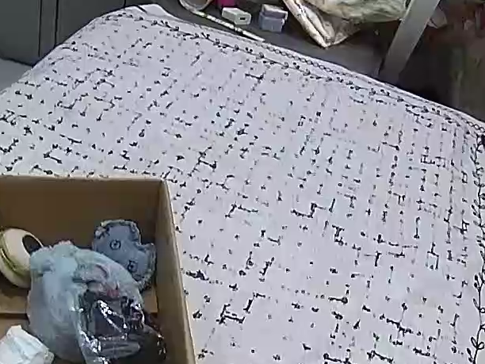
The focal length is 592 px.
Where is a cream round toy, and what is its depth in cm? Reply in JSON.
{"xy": [11, 251], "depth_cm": 49.0}
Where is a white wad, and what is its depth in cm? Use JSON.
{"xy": [17, 356], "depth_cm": 43.9}
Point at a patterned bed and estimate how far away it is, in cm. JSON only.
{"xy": [303, 172], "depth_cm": 69.8}
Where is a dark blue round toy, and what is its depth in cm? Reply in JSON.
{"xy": [124, 243], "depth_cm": 52.7}
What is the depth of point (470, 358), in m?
0.53
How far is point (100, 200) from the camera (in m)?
0.52
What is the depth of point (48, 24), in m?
1.65
